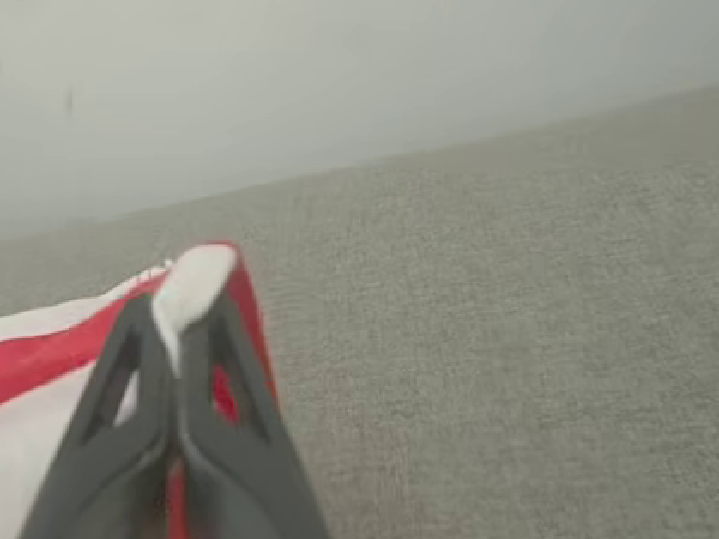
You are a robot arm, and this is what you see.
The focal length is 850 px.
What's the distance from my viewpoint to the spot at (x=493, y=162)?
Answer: 368 mm
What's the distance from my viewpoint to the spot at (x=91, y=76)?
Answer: 488 mm
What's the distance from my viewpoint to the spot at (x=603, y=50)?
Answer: 496 mm
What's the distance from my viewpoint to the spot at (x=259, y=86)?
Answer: 498 mm
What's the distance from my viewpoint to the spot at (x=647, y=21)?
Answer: 488 mm
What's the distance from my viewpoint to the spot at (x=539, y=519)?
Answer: 220 mm
